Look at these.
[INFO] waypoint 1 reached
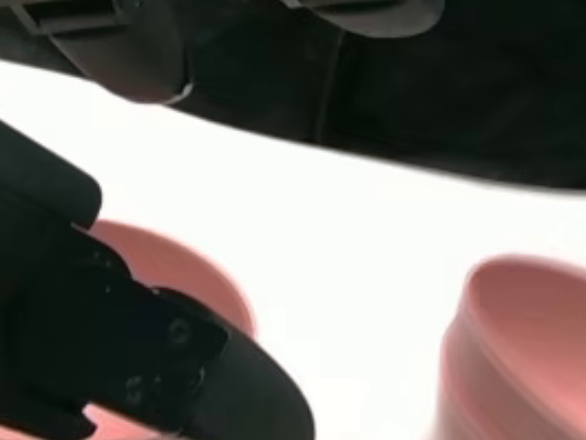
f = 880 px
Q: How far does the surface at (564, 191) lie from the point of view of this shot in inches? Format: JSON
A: {"answer_in": 37.2}
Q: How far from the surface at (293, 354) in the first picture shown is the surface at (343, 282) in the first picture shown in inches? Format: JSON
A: {"answer_in": 2.8}
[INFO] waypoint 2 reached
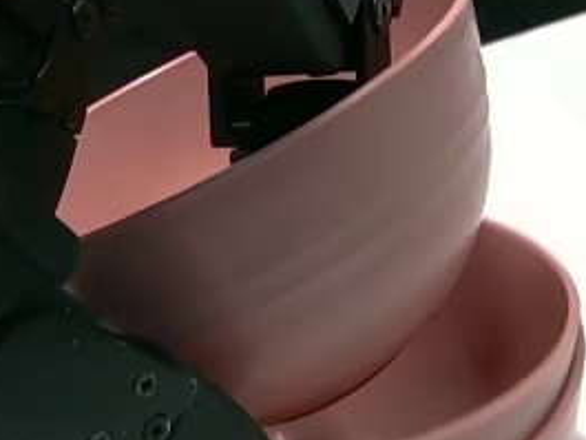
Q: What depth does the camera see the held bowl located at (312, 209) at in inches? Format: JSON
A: {"answer_in": 5.3}
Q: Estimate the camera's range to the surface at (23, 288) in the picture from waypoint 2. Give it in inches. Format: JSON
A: {"answer_in": 3.8}
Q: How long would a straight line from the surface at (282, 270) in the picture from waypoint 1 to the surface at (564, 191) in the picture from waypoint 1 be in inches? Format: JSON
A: {"answer_in": 23.4}
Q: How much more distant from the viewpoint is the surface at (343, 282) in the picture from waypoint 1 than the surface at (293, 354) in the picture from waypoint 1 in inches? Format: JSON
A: {"answer_in": 2.4}
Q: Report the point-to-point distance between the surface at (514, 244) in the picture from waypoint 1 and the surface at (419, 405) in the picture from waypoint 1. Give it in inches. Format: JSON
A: {"answer_in": 7.3}
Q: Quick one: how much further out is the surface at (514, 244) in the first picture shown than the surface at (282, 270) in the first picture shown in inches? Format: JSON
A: {"answer_in": 3.5}
